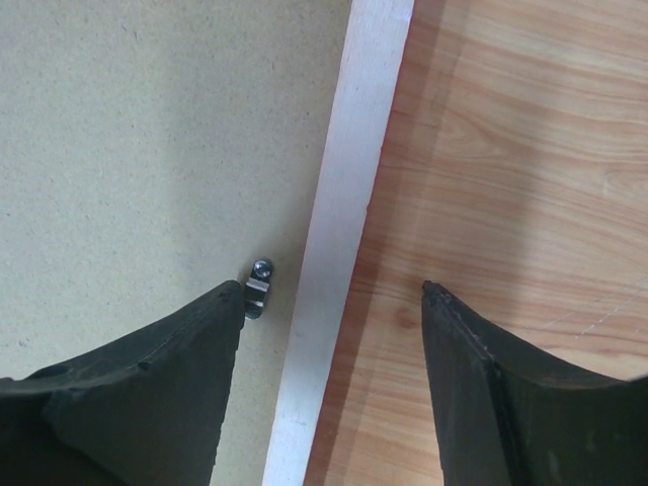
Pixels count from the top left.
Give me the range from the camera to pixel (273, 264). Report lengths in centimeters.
about 15.2 centimeters
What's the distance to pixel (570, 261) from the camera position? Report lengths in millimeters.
about 138 millimeters
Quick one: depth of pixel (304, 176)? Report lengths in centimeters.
about 14.1 centimeters
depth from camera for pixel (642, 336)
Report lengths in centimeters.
about 14.1 centimeters
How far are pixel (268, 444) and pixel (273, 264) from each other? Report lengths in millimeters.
about 68 millimeters
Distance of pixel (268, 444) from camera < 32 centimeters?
yes
